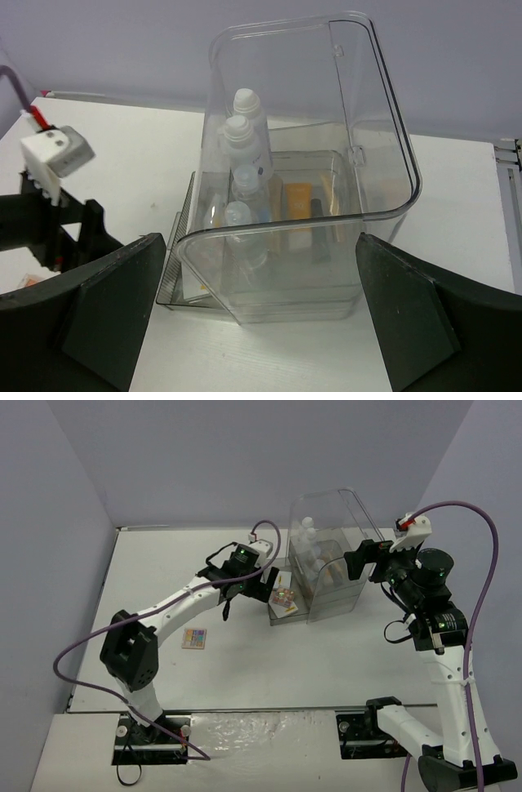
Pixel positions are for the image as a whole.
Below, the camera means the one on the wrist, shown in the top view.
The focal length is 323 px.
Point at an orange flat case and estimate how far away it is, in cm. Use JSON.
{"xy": [297, 204], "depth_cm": 50.3}
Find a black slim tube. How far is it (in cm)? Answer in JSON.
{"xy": [320, 237], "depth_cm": 23.0}
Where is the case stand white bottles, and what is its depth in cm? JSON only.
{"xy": [241, 139], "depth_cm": 35.5}
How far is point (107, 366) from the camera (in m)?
0.096
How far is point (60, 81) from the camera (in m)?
0.836
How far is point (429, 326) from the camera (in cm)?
8.3
